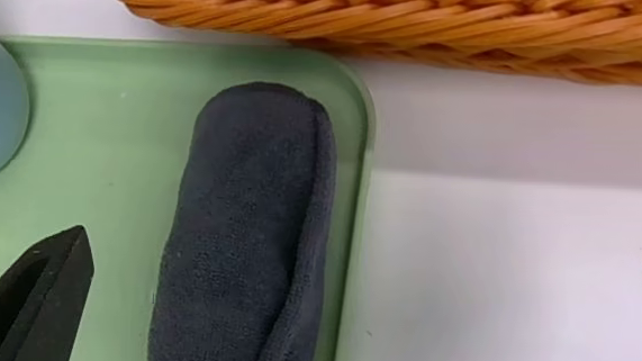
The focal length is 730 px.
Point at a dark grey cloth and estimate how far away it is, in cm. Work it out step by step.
Position in the image: (245, 252)
Endpoints: (161, 265), (323, 291)
Apparent span = sqrt((323 - 161)^2 + (291 - 265)^2) = 164 px
Real span ≈ 5.3 cm
Depth = focal length * real span / apparent span = 730 * 5.3 / 164 = 23.6 cm
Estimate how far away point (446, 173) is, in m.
0.282
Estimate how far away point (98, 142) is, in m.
0.307
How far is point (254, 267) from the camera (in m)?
0.228
